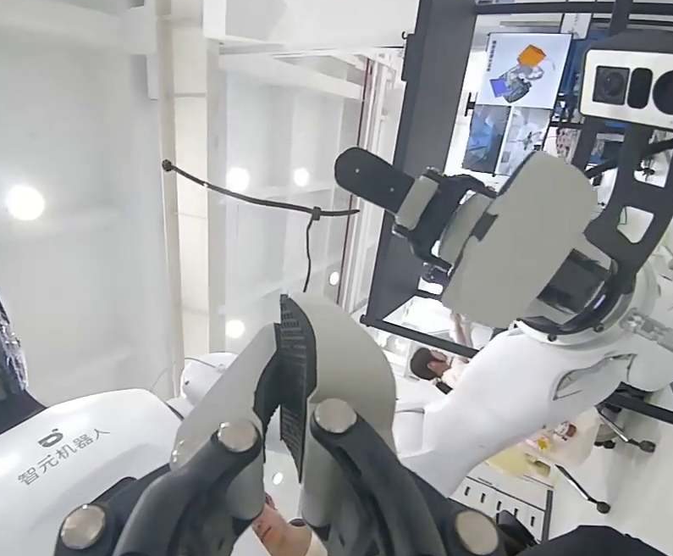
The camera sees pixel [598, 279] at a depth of 0.20 meters.
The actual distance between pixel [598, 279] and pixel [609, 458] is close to 2.67 meters.
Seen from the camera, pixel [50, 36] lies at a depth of 2.67 meters.
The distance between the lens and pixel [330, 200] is 5.39 meters.
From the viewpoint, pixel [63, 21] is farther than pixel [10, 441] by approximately 2.40 meters.
